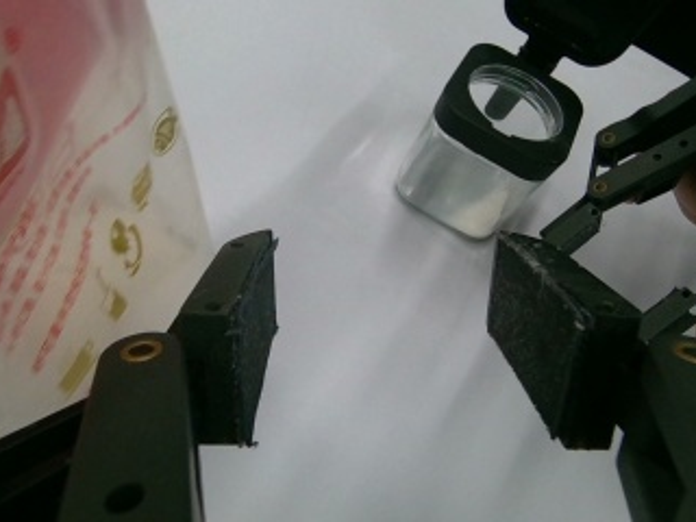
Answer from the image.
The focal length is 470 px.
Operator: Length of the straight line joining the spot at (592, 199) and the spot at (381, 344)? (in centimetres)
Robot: 13
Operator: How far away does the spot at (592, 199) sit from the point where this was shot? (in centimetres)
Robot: 20
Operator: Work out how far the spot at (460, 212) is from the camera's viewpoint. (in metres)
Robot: 0.29
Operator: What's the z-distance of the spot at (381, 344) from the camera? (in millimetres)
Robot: 260
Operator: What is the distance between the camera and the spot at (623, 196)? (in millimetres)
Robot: 203
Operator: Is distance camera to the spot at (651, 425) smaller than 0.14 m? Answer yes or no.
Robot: Yes
